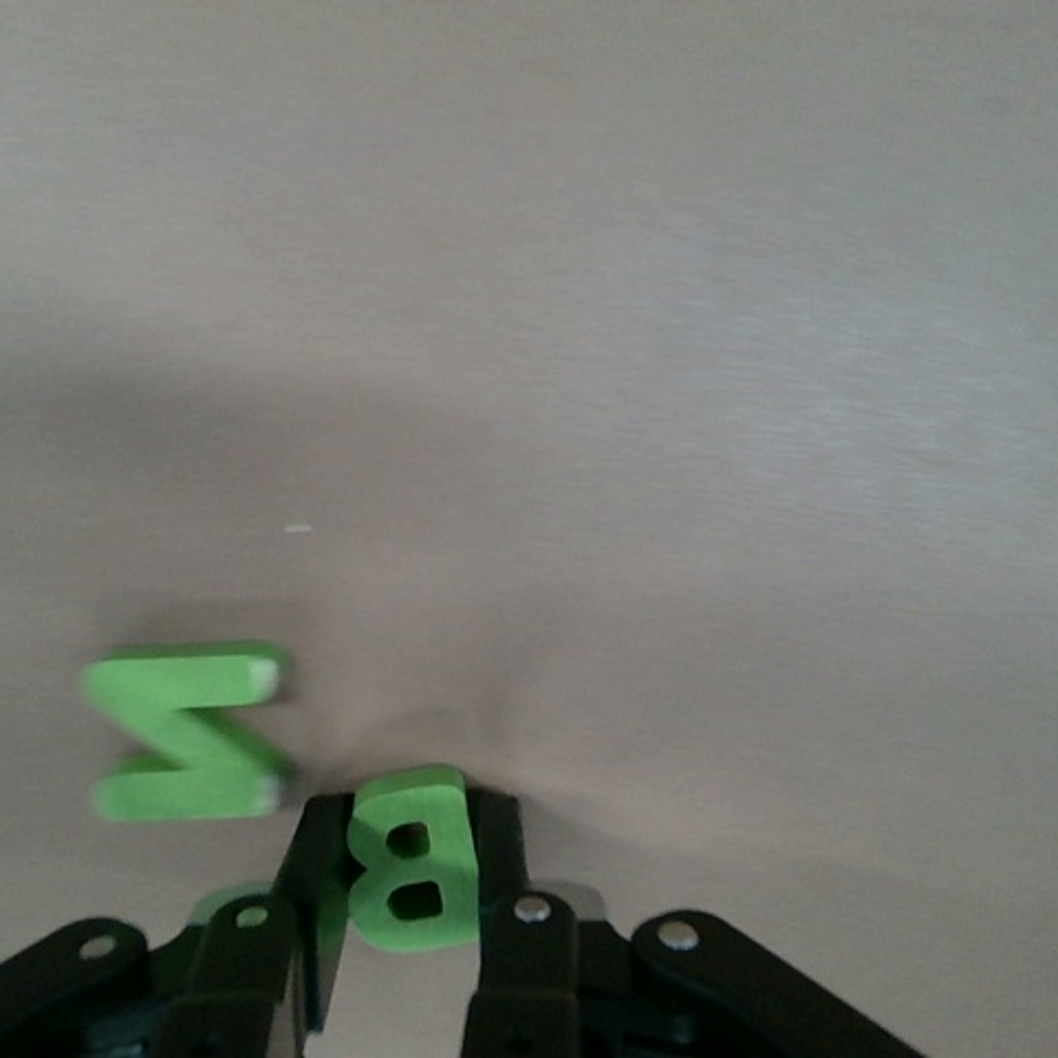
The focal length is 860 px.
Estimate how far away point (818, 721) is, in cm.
16.2
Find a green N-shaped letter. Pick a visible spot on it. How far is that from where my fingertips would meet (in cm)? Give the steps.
Where the fingertips would meet: at (411, 843), depth: about 16.4 cm
Green N-shaped letter: at (210, 770), depth: about 14.9 cm
Forward = object depth - fingertip depth = 14.9 - 16.4 = -1.5 cm
Right of the fingertips: about -3.4 cm
Down from the fingertips: about -1.8 cm
Straight-line distance = sqrt(forward^2 + right^2 + down^2) = sqrt((-1.5)^2 + (-3.4)^2 + (-1.8)^2) = 4.1 cm
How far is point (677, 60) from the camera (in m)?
0.14
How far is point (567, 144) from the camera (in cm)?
14.5
